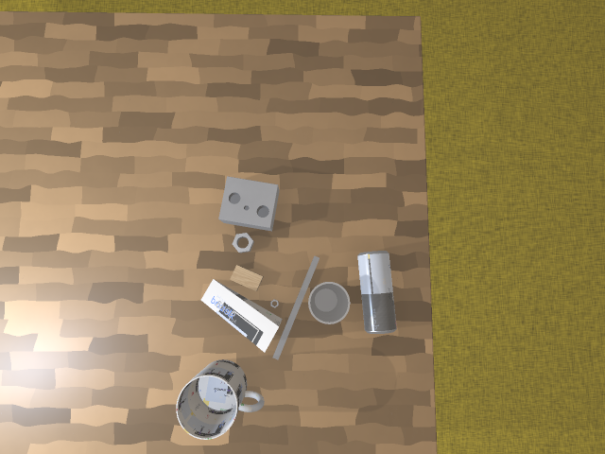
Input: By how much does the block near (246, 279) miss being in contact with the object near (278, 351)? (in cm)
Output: 6.9 centimetres
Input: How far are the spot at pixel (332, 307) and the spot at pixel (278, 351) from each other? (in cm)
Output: 11.8 centimetres
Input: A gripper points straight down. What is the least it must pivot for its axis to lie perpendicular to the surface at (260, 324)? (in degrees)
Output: 38 degrees
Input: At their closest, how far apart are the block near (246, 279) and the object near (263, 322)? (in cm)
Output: 1.5 centimetres
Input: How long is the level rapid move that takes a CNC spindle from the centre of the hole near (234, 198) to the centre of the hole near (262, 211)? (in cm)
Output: 5.3 centimetres
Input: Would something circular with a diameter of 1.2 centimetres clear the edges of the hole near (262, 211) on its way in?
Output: yes
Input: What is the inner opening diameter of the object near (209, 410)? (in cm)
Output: 8.3 centimetres
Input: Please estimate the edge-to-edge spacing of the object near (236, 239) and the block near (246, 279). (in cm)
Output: 2.2 centimetres
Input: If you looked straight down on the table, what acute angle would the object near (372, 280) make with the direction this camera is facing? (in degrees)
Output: 9 degrees
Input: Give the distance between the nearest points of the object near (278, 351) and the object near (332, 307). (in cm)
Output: 1.4 centimetres
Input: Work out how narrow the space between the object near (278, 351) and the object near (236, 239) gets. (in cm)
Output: 10.8 centimetres
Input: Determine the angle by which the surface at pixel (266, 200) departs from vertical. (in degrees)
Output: 89 degrees
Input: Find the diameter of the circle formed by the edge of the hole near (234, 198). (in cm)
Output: 2.0 centimetres
